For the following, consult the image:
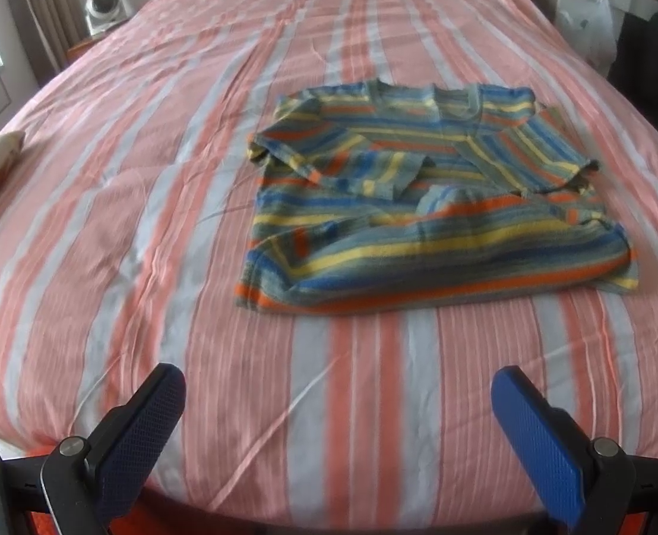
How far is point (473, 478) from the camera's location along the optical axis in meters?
0.211

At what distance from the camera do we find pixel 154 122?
1.558ft

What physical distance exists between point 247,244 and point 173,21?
1.053m

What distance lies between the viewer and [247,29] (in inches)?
28.95

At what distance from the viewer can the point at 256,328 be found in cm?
27.4

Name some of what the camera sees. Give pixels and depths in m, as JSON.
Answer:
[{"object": "pink striped bed", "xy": [198, 202], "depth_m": 0.359}, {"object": "small striped sweater", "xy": [423, 202], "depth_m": 0.287}]

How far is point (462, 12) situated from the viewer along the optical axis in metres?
0.785

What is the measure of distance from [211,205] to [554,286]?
32.9 centimetres

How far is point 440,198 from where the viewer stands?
264 millimetres

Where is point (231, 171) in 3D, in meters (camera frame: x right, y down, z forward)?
(-0.108, -0.105, 0.384)

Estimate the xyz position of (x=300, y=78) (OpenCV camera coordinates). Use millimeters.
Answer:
(-45, -295, 516)

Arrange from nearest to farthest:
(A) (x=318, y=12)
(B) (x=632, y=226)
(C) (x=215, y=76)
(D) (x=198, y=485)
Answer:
(D) (x=198, y=485) < (B) (x=632, y=226) < (C) (x=215, y=76) < (A) (x=318, y=12)

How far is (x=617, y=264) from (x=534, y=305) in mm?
98

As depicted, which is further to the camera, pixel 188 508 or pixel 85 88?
pixel 85 88

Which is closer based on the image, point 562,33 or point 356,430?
point 356,430

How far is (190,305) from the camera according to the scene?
288 mm

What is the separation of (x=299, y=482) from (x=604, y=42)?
193.8 centimetres

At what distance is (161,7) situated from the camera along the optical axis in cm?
111.1
